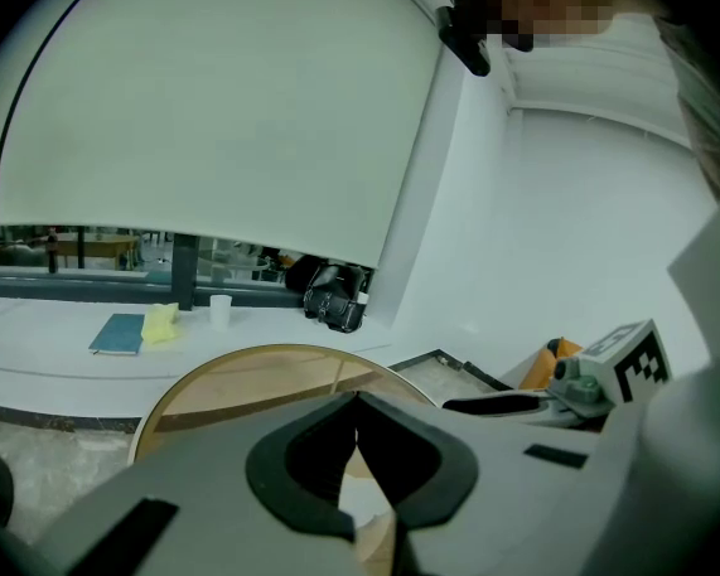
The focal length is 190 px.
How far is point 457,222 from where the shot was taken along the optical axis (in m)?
1.07

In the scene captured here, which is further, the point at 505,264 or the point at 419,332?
the point at 505,264

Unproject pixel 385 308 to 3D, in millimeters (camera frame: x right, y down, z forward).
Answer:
(139, 111, 1037)

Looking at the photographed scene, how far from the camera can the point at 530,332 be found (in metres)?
1.21

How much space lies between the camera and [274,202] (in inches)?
24.05

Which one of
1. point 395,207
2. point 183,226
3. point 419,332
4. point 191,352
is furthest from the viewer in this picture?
point 419,332

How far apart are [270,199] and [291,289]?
1.674 feet

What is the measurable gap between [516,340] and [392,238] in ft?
4.38

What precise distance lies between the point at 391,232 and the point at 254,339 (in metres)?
0.85

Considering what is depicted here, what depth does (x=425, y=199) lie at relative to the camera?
2.939ft

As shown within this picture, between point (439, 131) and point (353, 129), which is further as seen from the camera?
point (439, 131)

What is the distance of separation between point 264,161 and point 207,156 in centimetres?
18.4

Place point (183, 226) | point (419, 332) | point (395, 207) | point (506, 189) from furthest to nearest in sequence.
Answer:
1. point (506, 189)
2. point (419, 332)
3. point (395, 207)
4. point (183, 226)

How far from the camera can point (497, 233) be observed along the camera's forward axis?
1.45 metres

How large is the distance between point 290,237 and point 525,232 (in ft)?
5.77

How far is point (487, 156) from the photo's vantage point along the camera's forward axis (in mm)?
1101

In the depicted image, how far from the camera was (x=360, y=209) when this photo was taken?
0.85m

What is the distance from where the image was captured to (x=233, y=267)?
2.654 feet

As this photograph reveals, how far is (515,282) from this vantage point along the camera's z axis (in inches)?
52.48

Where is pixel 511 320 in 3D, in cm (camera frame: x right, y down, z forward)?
(125.8, 25.5, 133.2)

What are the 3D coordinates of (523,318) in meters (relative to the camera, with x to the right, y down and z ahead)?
(1.332, 0.226, 1.263)

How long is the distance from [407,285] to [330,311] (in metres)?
0.42

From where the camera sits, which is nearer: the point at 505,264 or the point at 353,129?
the point at 353,129
